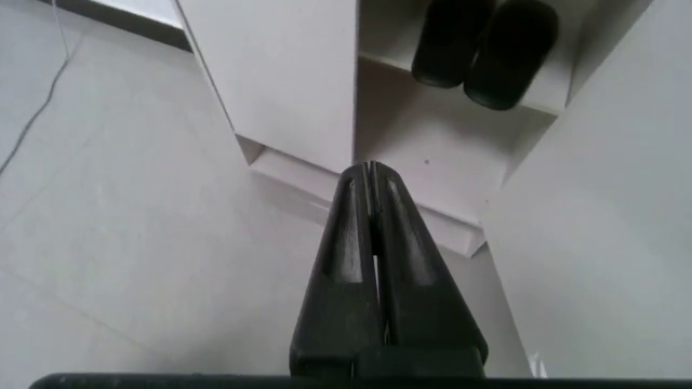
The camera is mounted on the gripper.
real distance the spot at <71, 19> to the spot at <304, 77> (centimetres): 117
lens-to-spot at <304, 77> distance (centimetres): 54
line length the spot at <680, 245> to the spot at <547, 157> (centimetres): 19
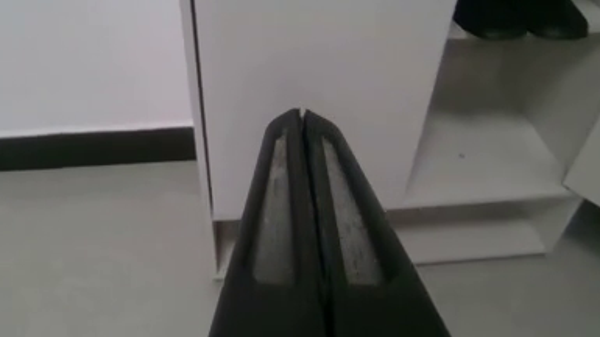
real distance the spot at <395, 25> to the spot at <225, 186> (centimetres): 30
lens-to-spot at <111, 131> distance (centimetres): 97
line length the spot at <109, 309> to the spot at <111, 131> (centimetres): 35
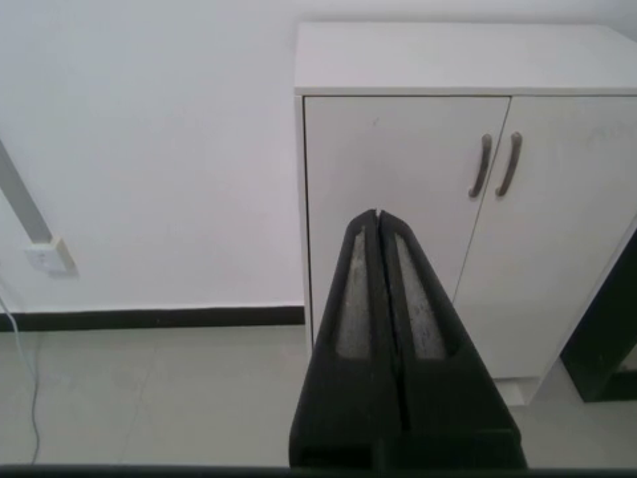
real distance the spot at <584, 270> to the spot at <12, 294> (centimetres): 145
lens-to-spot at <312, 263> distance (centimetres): 76
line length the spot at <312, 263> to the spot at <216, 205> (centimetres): 42
